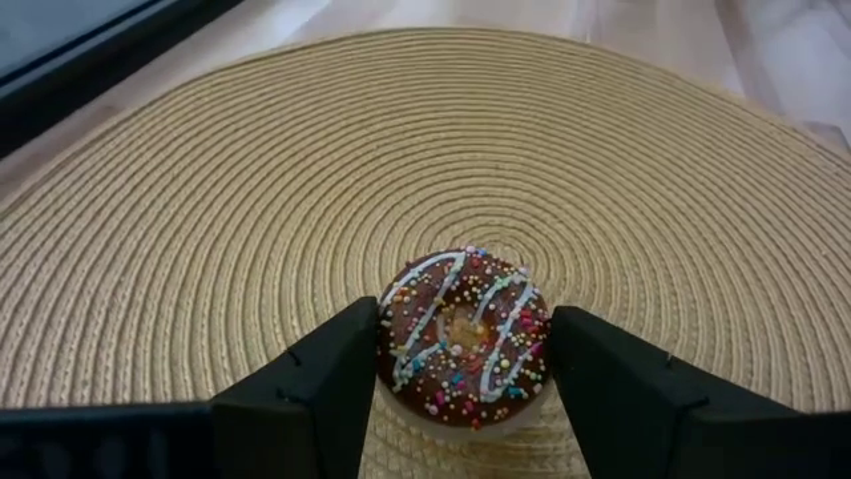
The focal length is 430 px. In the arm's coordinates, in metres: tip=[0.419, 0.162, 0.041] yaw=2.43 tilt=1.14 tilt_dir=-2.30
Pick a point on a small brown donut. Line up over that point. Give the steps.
Small brown donut: pixel (464, 334)
Going straight down, the gripper lands at: (469, 318)
Error right in the picture ≈ -0.002 m
Error up in the picture ≈ -0.006 m
Picture right, in the arm's axes = (cos(yaw), sin(yaw)) = (cos(2.43), sin(2.43)) = (-0.757, 0.653)
Picture up, in the arm's axes = (-sin(yaw), cos(yaw)) = (-0.653, -0.757)
Move = error right × picture right + error up × picture up = -0.002 × (-0.757, 0.653) + (-0.006) × (-0.653, -0.757) = (0.005, 0.003) m
Target = tip + move = (0.419, 0.162) + (0.005, 0.003) = (0.424, 0.165) m
Length of the move = √(0.005² + 0.003²) = 0.006 m
Lined up to begin with (within 0.02 m)? 0.006 < 0.02, so yes
